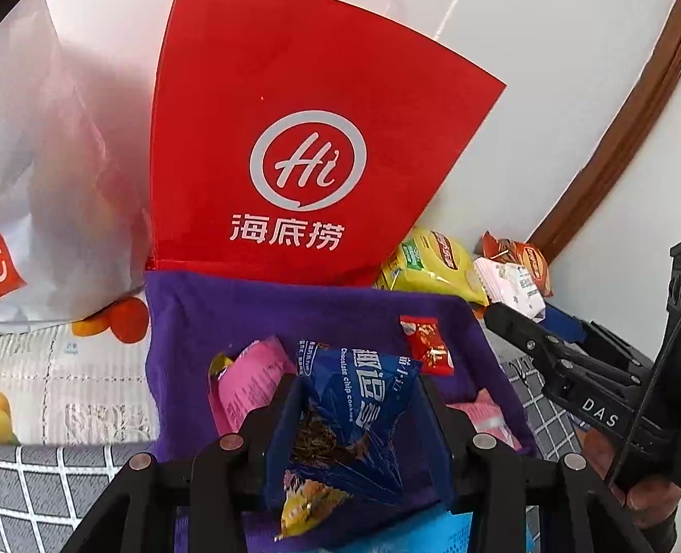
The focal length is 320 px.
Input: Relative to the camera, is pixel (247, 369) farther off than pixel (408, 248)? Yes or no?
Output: No
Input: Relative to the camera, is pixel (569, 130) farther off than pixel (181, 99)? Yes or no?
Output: Yes
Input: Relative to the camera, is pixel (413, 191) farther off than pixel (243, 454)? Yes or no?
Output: Yes
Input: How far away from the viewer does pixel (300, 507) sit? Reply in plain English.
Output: Pixel (300, 507) sits about 142 millimetres away.
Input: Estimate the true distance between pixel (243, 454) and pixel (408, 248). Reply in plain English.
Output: It comes to 337 millimetres.
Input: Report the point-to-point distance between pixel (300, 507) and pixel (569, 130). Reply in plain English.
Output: approx 629 millimetres
